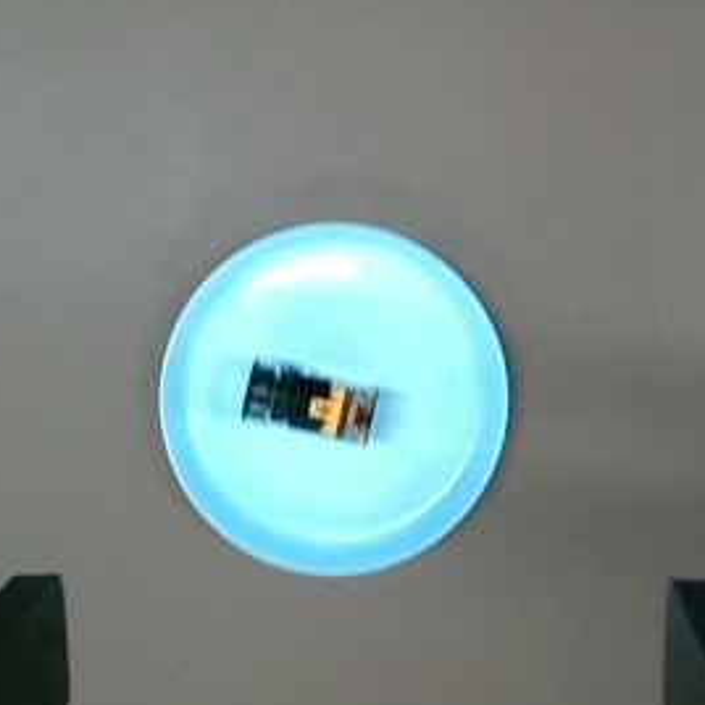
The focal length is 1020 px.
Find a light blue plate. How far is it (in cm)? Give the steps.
Position in the image: (348, 303)
Edges: (334, 224), (334, 574)
Size in the image = 574 - 224 = 350 px
True size ~ 18.7 cm
Depth = focal length * true size / size in the image = 1020 * 18.7 / 350 = 54.5 cm
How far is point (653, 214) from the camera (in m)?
0.56
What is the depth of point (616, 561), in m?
0.56
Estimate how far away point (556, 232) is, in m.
0.56
